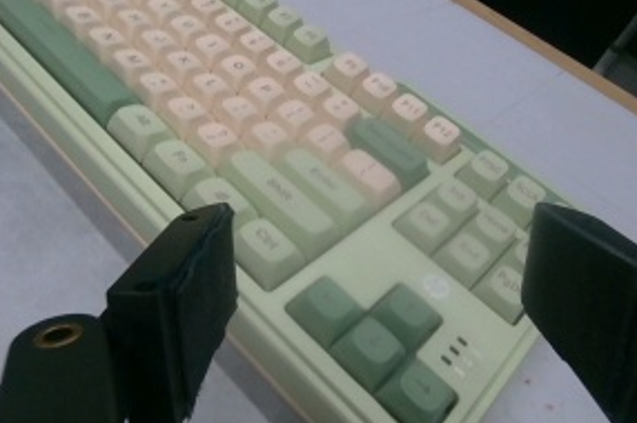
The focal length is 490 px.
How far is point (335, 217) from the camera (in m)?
0.178
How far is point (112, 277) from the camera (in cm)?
16.7
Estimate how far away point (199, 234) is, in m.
0.086
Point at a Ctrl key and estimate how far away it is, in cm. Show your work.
Position in the image: (268, 257)
Edge pixels: (241, 228), (288, 275)
Span in the image = sqrt((288 - 241)**2 + (275 - 228)**2) = 66 px
True span ~ 2.2 cm
Distance from the camera = focal length * true span / span in the image = 490 * 2.2 / 66 = 16.3 cm
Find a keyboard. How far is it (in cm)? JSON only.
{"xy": [194, 94], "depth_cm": 20.4}
